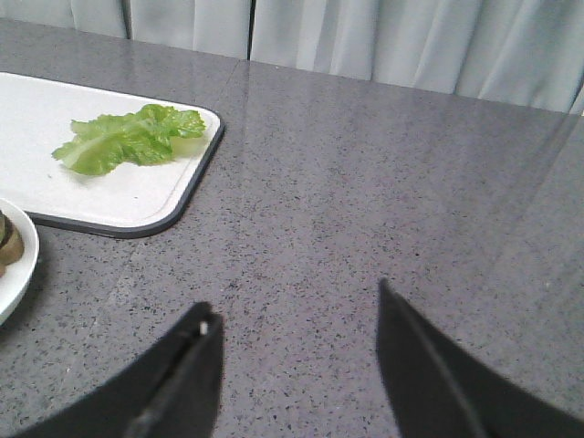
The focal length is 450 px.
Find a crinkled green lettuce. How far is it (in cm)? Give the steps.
Location: (110, 140)
Edges: (52, 154), (204, 124)
Apparent span = √((204 − 52)² + (154 − 124)²) = 155 px
True span ≈ 14.6 cm
Distance from the camera = focal length × true span ÷ apparent span = 450 × 14.6 ÷ 155 = 42.4 cm
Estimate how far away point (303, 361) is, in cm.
29.8
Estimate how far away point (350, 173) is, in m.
0.492
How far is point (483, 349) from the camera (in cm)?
32.5
